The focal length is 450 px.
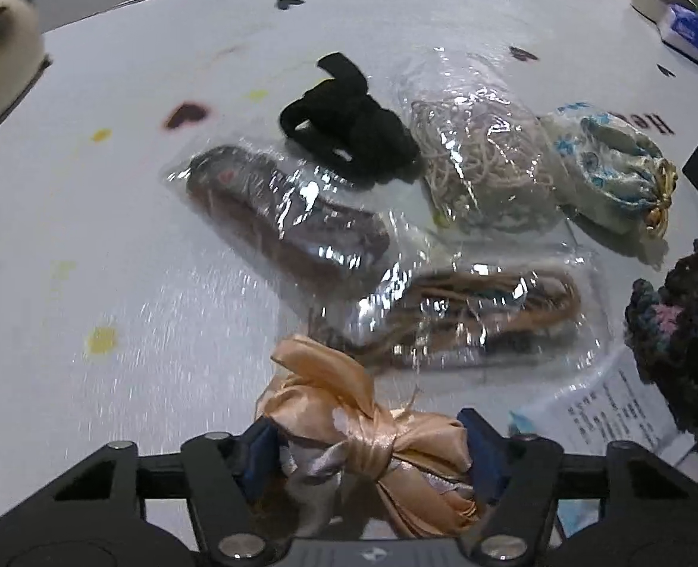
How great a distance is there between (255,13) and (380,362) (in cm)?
35.1

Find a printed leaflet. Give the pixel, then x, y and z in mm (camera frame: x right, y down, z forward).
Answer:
[606,409], at (111, 54, 164)

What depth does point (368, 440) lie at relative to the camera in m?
0.120

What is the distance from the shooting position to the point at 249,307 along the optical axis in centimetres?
19.2

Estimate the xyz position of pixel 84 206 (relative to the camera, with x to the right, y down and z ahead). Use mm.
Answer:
(-152, -46, 221)

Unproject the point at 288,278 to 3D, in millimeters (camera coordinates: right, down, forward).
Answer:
(-26, -2, 193)

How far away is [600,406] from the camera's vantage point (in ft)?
0.539

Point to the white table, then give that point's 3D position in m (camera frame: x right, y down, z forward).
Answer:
(77,248), at (-0.145, -0.020, 0.205)

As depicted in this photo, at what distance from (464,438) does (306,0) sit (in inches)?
16.50

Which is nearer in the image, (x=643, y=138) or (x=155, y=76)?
(x=643, y=138)

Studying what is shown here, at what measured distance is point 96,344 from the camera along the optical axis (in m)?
0.178

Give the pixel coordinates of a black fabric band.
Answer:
[350, 129]

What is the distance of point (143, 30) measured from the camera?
13.42 inches

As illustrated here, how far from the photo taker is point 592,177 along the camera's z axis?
0.211m

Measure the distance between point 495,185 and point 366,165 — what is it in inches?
2.65

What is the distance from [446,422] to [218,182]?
0.525 ft

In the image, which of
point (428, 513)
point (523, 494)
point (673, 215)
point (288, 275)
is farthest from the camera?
point (673, 215)

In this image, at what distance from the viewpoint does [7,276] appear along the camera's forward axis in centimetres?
19.3

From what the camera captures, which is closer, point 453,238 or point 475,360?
point 475,360

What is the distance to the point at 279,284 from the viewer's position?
7.82 inches

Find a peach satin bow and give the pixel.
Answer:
(368, 433)
